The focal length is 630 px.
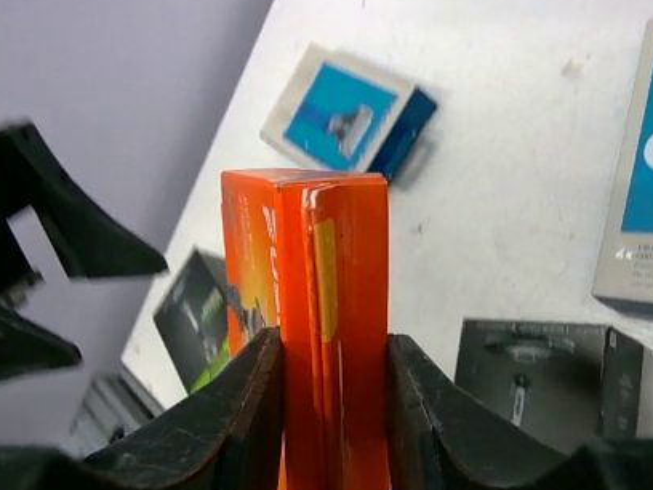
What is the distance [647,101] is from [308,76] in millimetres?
366

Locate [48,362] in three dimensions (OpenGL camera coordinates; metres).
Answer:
(-0.130, -0.055, -0.295)

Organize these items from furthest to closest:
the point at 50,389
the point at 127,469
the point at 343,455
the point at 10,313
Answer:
the point at 50,389 > the point at 10,313 > the point at 343,455 > the point at 127,469

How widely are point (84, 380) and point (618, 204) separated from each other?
0.732 metres

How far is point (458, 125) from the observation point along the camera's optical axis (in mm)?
541

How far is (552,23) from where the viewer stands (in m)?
0.502

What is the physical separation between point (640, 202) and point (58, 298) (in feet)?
2.290

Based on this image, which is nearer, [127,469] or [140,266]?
[127,469]

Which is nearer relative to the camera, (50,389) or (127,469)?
(127,469)

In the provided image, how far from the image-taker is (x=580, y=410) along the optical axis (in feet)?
1.105

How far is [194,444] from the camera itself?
0.080 meters

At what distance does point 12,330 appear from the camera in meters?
0.289

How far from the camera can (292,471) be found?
13.0cm

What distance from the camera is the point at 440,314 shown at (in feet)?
1.611

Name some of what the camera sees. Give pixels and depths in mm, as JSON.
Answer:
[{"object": "orange razor pack", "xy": [309, 242], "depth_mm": 124}]

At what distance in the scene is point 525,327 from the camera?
0.375 meters

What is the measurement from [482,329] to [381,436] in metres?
0.274

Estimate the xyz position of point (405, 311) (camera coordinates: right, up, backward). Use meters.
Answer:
(0.065, -0.055, -0.518)
